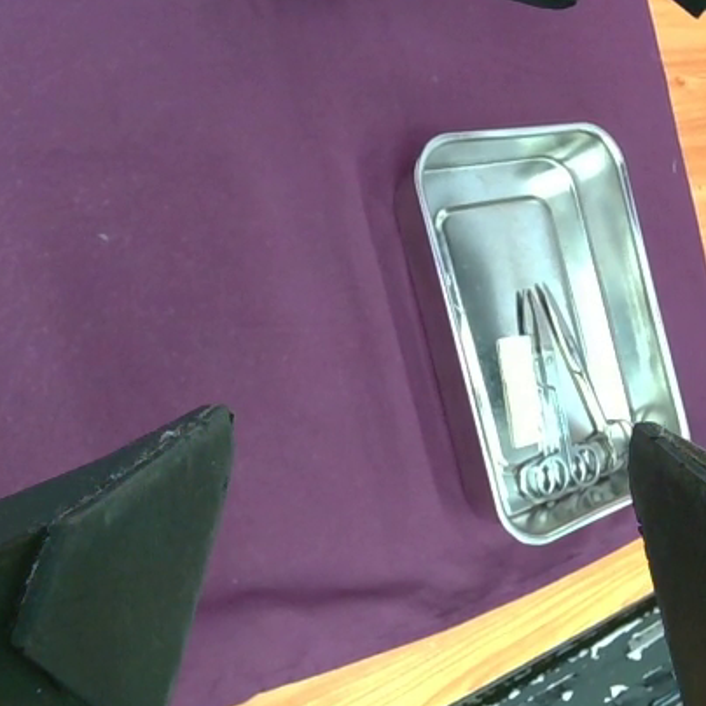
For alignment with the purple cloth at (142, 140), the direction of travel is left.
To center on the tray at (507, 210), the arm must translate right.
The forward offset of the purple cloth from the gripper's fingertips along the approach axis is 0.22 m.
The fingertips would come level with the tray at (507, 210) after a forward move of 0.28 m.
